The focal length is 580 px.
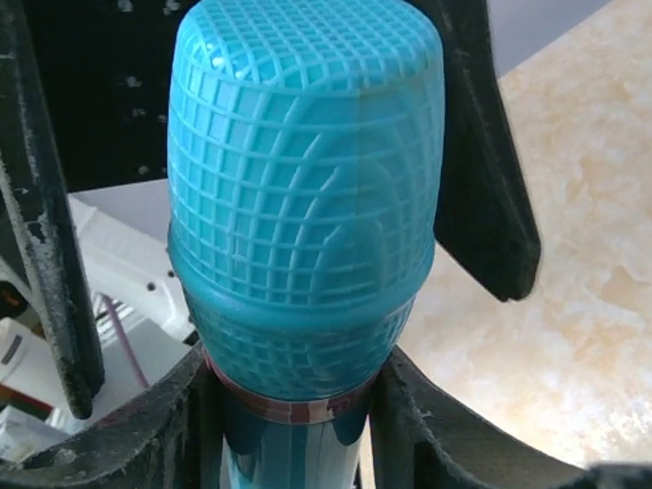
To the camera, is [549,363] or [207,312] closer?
[207,312]

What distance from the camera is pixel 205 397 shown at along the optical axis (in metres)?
0.106

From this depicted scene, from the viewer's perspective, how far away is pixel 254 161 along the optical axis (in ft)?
0.222

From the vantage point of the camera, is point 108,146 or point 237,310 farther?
point 108,146

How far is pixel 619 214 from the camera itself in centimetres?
45.0

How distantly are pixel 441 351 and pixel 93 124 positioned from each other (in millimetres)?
398

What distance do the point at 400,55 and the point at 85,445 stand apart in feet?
0.216

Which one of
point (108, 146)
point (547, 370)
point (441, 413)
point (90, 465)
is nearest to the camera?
point (90, 465)

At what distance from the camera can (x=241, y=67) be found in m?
0.065

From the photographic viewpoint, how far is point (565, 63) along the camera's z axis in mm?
594

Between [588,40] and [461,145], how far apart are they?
1.862 ft

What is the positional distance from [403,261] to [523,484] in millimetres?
32

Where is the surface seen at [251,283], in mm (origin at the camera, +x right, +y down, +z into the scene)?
(-10, 5, 78)

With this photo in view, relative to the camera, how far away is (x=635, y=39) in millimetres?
548

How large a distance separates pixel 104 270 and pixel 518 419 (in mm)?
331

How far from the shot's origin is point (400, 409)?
0.314 ft

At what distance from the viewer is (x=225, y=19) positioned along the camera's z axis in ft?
0.238

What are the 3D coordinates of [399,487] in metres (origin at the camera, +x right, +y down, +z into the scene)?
(0.012, 0.040, 0.094)

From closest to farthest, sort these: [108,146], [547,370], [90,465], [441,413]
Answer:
[90,465] → [441,413] → [108,146] → [547,370]

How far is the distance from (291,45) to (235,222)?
0.073 ft

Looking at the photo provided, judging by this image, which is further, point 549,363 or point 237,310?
point 549,363

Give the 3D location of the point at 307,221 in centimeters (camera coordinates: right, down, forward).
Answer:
(-0.2, -0.3, 7.1)

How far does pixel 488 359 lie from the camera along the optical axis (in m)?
0.452
